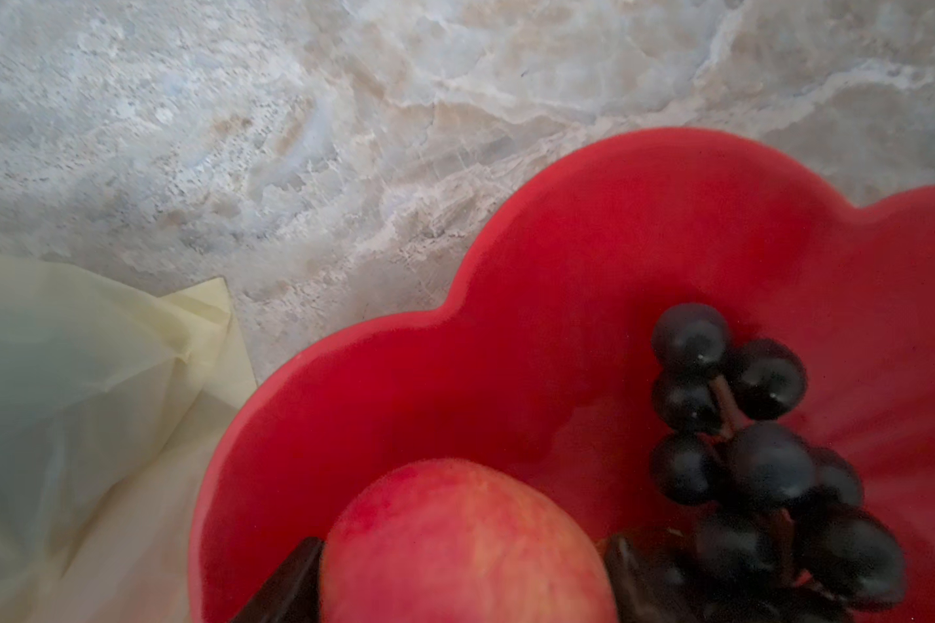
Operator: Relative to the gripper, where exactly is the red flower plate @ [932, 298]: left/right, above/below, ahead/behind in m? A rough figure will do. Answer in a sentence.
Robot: Using the gripper's own axes, the move from the fingertips to the red flower plate @ [932, 298] is 0.11 metres right, 0.04 metres up and 0.03 metres forward.
